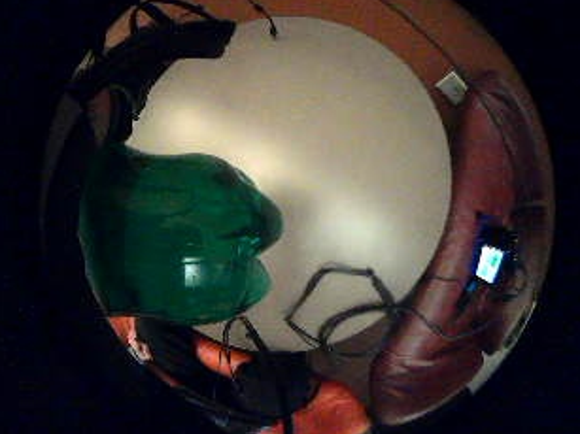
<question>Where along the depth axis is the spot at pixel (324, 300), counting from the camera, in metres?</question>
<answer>Depth: 0.227 metres.</answer>
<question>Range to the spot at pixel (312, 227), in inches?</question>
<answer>8.5 inches or so.</answer>
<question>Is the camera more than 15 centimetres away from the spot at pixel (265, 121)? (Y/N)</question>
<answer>Y</answer>
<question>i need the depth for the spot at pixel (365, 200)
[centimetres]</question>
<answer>19.9 centimetres from the camera.</answer>
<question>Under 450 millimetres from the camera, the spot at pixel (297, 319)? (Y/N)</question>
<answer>Y</answer>
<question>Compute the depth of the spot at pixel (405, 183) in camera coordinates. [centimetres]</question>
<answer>Looks like 18.6 centimetres.</answer>
